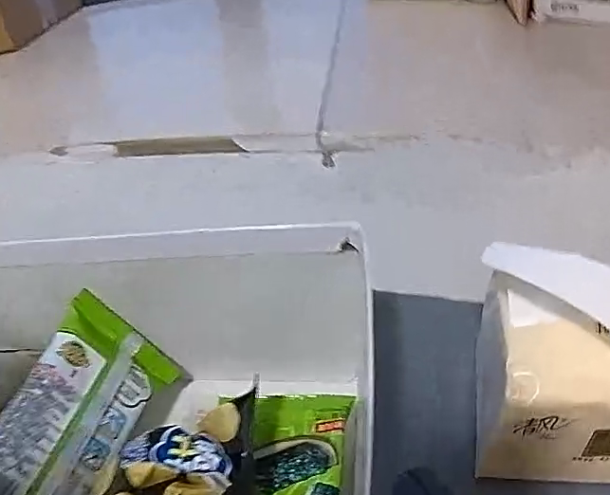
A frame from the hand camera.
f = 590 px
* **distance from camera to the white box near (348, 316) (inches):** 12.5
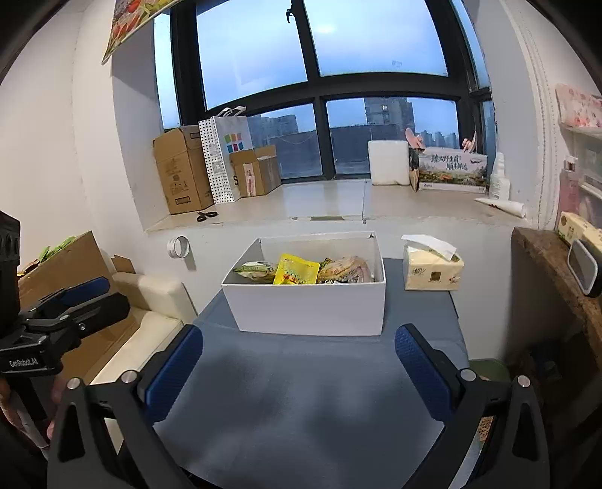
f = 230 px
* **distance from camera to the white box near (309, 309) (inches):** 15.0
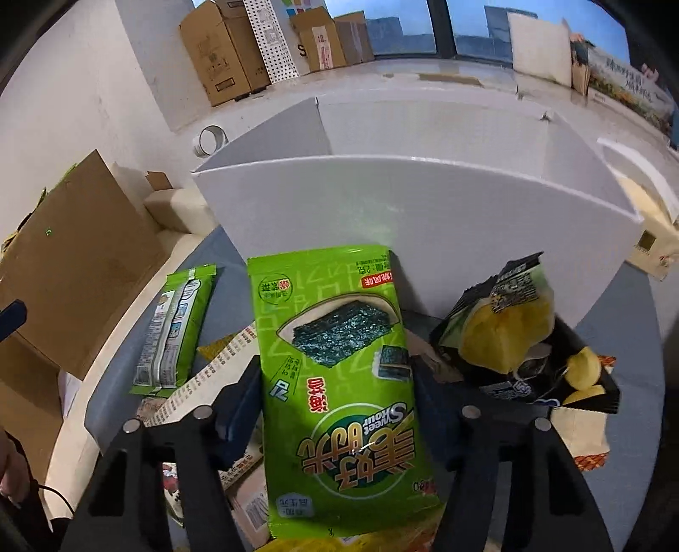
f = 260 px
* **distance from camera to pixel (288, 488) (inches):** 3.2
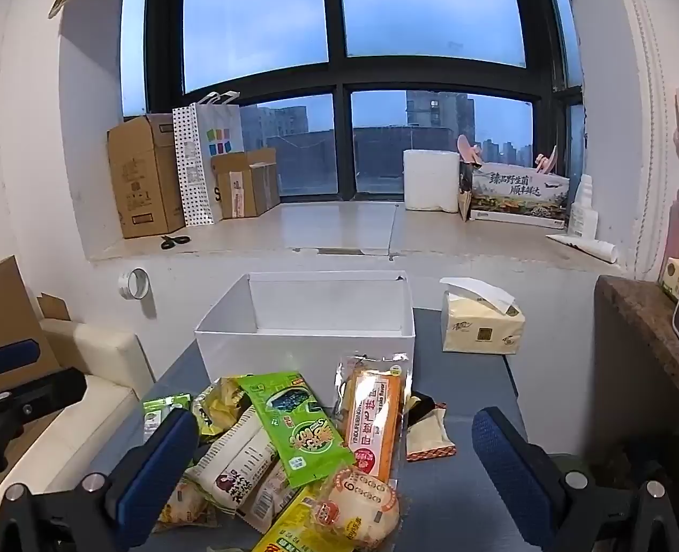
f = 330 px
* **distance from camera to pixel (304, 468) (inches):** 10.8
